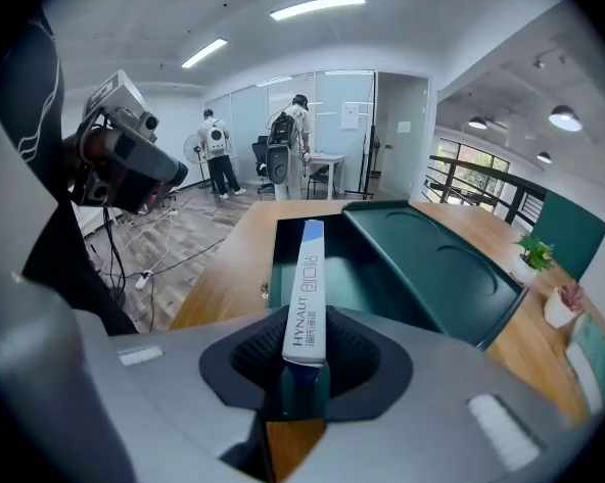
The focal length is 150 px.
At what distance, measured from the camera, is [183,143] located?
9.978ft

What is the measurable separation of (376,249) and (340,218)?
0.100m

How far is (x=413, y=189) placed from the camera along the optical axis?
7.778 ft

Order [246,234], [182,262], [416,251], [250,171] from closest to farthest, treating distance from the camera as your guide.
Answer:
[416,251] → [246,234] → [182,262] → [250,171]

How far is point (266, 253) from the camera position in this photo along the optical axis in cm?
26.7

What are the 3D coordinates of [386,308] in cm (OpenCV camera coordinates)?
(9.1, 7.5, 14.9)

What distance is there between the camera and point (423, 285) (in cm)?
11.3

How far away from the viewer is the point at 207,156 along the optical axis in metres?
2.203

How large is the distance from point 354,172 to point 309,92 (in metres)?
1.758

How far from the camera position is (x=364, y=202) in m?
0.242

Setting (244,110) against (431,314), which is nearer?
(431,314)

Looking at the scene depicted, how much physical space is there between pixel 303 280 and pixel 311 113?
129.39 inches

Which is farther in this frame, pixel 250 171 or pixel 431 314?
pixel 250 171

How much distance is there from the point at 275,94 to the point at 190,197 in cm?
291.6

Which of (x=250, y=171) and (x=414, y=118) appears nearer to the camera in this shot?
(x=414, y=118)

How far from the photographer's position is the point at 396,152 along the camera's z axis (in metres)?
2.459

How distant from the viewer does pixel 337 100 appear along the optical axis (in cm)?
205.8

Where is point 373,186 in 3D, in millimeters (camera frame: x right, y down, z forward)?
(1586, -1233, 3123)

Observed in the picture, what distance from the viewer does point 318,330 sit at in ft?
0.288

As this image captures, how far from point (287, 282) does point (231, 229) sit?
6.426 ft

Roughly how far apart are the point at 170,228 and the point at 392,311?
283.8 centimetres

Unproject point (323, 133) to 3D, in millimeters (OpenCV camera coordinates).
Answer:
(369, -2001, 2461)

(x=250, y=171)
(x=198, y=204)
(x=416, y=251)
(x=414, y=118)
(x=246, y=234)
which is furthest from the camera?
(x=250, y=171)
